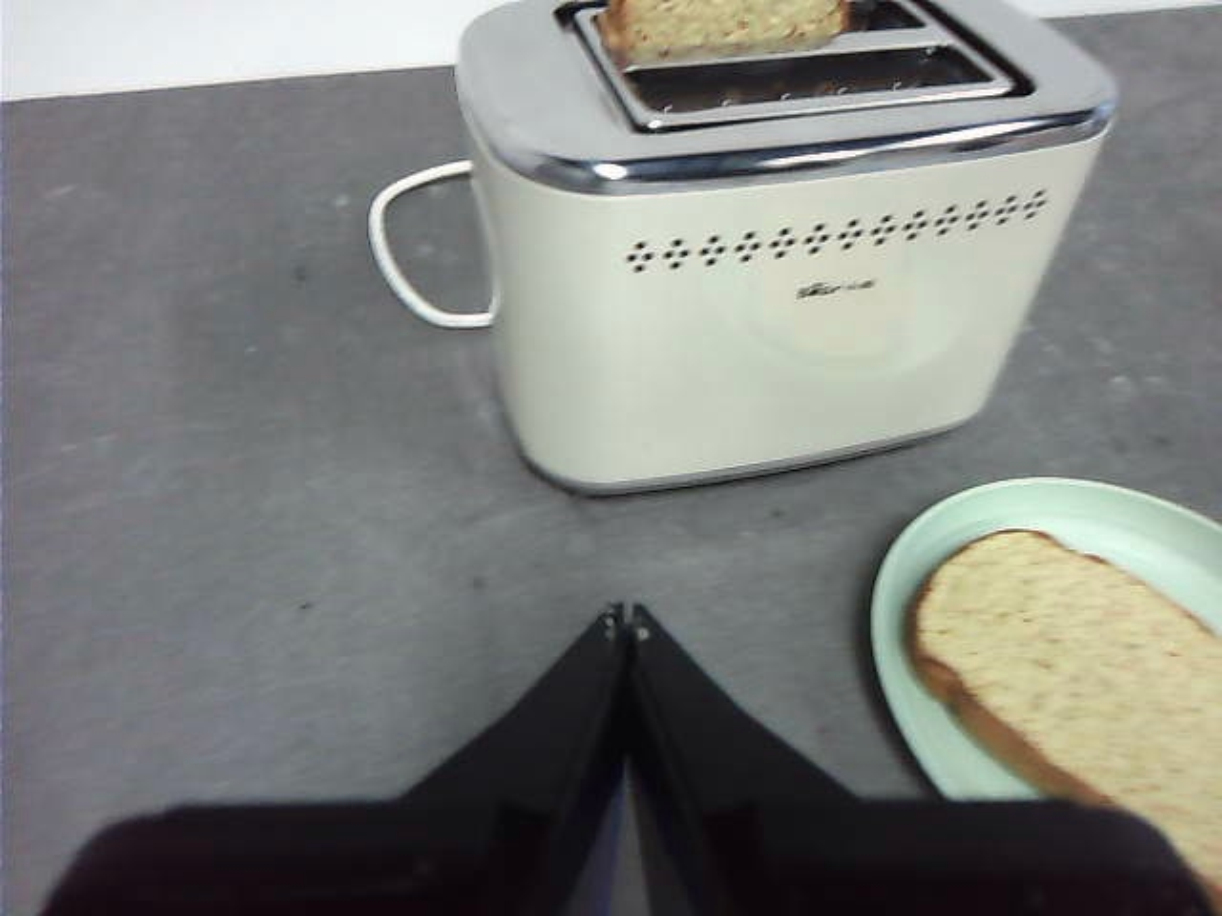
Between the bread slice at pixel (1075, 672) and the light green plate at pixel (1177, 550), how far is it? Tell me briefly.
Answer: The distance is about 105 millimetres.
